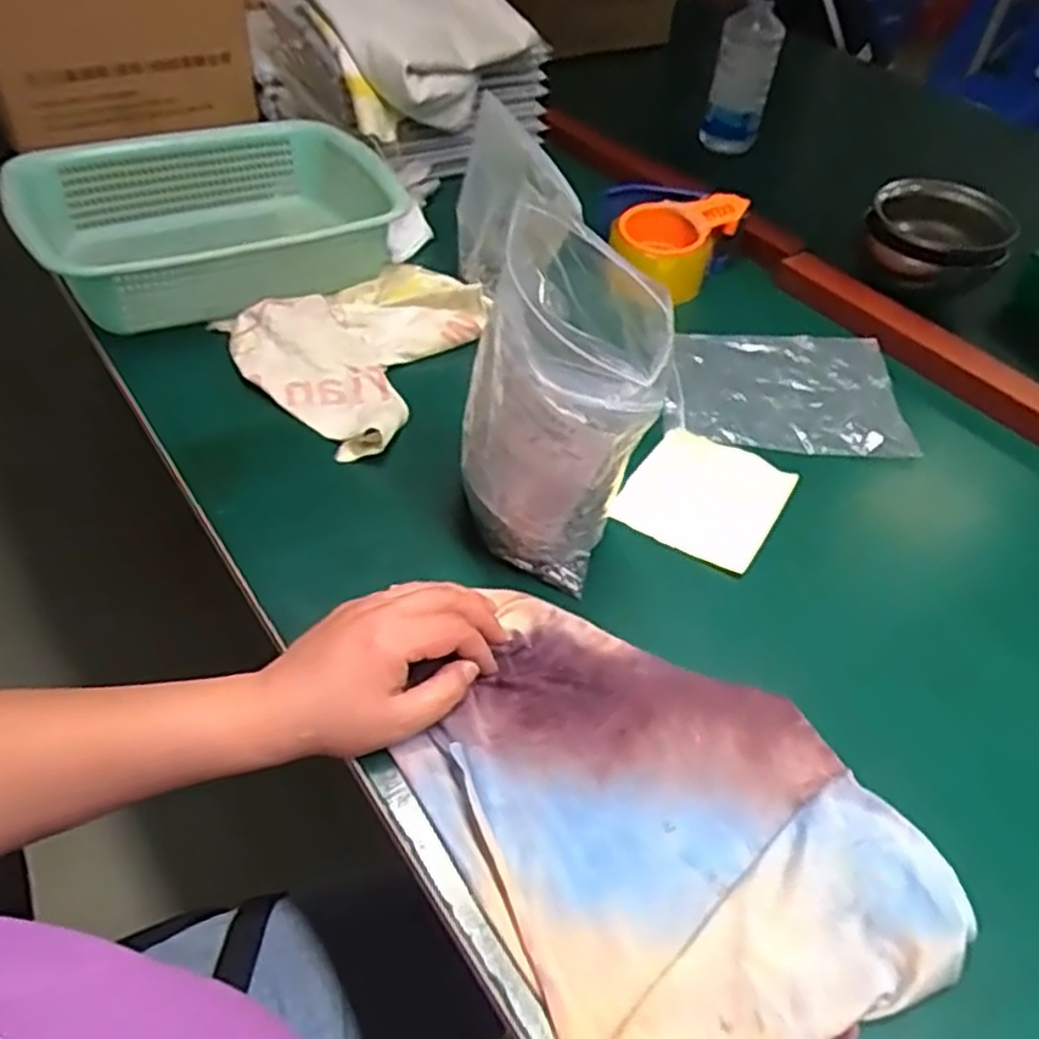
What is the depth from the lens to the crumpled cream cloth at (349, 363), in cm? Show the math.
Edge pixels: (482, 292), (335, 458)
Physical span parallel to the image plane ≈ 18.3 cm
Span in the image = √((482 - 335)² + (458 - 292)²) = 222 px
Focal length ≈ 800 px
Depth = focal length · physical span / span in the image = 800 · 18.3 / 222 = 65.9 cm
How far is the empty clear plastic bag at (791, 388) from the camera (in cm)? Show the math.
Edge pixels: (664, 423), (911, 429)
Physical span parallel to the image plane ≈ 20.5 cm
Span in the image = √((911 - 664)² + (429 - 423)²) = 247 px
Depth = focal length · physical span / span in the image = 800 · 20.5 / 247 = 66.4 cm
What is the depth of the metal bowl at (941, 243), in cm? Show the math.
Edge pixels: (865, 232), (1019, 232)
Physical span parallel to the image plane ≈ 14.7 cm
Span in the image = 1019 - 865 = 154 px
Depth = focal length · physical span / span in the image = 800 · 14.7 / 154 = 76.4 cm
